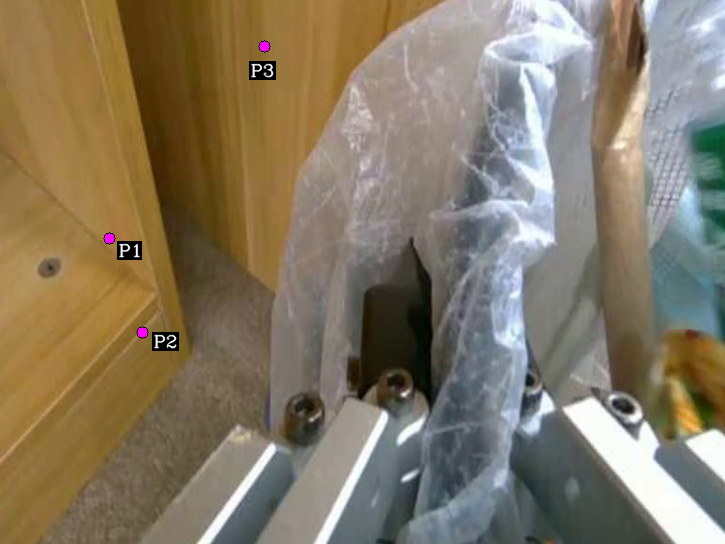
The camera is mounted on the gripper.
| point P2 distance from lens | 0.366 m. |
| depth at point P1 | 0.371 m. |
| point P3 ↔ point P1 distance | 0.173 m. |
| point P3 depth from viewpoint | 0.320 m. |
